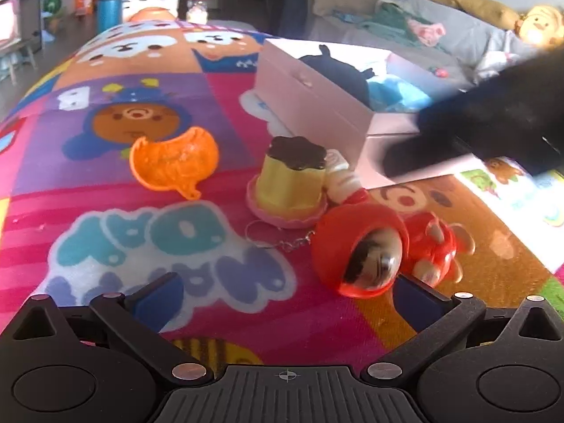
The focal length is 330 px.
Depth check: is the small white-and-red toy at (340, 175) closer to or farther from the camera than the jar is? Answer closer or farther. closer
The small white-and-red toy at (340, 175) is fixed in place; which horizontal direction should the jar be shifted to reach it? right
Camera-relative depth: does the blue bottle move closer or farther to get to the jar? farther
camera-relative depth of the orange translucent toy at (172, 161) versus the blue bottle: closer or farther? closer
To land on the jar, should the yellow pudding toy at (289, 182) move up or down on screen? up
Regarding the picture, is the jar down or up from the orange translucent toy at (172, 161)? up
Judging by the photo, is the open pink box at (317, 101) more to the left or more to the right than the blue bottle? right
